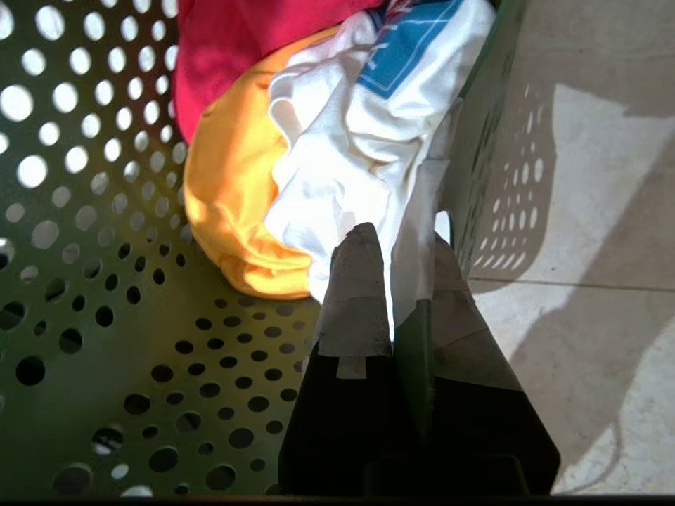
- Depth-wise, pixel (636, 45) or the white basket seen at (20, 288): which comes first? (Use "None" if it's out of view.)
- None
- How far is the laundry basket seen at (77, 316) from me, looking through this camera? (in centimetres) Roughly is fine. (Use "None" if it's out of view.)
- Judging by eye, the laundry basket seen at (77, 316) is 28 centimetres from the camera.
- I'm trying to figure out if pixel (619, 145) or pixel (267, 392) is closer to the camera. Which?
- Looking at pixel (619, 145) and pixel (267, 392), what sits nearer the lens is pixel (267, 392).
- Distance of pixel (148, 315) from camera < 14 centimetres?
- No
